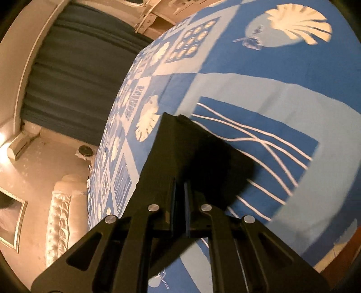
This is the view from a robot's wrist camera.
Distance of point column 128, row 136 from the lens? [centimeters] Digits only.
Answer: 44.4
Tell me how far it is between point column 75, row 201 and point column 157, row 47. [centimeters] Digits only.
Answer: 188.7
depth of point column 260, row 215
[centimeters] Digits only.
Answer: 8.9
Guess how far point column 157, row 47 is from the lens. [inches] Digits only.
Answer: 21.6
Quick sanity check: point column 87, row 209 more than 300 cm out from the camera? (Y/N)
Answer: N
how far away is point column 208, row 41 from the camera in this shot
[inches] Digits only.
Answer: 8.5
